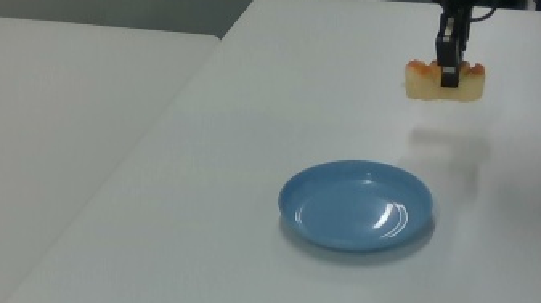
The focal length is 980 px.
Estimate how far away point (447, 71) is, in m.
1.353
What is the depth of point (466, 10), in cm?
132.3
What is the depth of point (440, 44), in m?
1.287
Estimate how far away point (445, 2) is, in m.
1.278
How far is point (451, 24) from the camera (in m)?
1.291
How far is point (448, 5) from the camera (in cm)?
127.9
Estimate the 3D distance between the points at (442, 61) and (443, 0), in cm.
8.5
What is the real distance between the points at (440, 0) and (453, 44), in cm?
5.9
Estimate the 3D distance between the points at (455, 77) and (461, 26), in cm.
7.8
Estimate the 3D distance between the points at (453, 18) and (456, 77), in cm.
10.1
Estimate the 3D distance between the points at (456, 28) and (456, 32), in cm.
1.2
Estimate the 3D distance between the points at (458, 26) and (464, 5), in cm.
2.9
